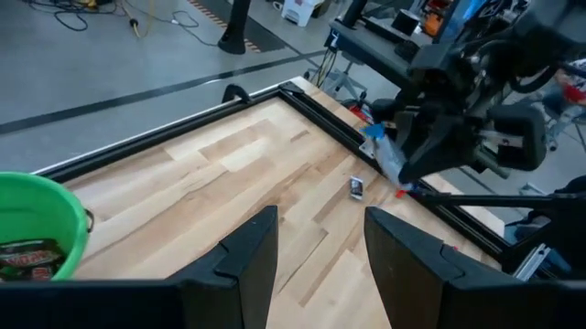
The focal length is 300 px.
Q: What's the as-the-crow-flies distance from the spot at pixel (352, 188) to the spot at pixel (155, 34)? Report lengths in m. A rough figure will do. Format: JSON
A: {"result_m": 2.6}
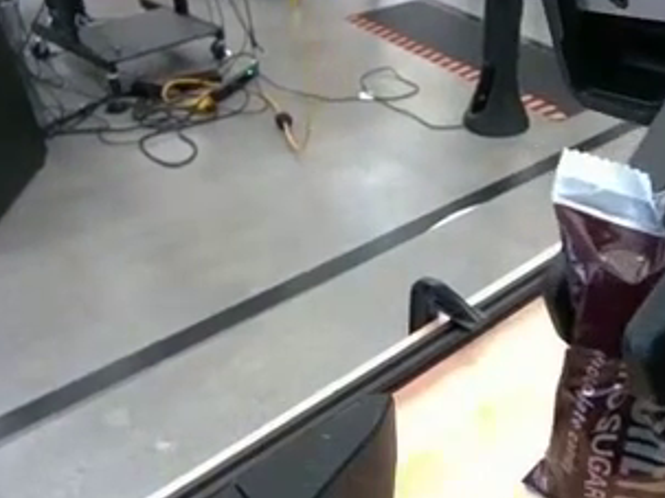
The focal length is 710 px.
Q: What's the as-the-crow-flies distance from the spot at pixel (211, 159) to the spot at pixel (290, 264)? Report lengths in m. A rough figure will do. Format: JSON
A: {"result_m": 0.7}
